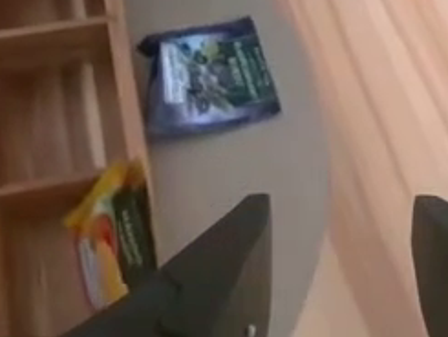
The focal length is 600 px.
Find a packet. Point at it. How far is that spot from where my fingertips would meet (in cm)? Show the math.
Where the fingertips would meet: at (350, 220), depth: about 10.9 cm
Packet: at (211, 85), depth: about 33.1 cm
Forward = object depth - fingertip depth = 33.1 - 10.9 = 22.2 cm
Right of the fingertips: about -5.6 cm
Down from the fingertips: about -3.8 cm
Total distance = sqrt(forward^2 + right^2 + down^2) = sqrt(22.2^2 + (-5.6)^2 + (-3.8)^2) = 23.2 cm
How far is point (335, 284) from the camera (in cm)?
30.3
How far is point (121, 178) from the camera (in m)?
0.24
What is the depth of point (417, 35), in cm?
36.7
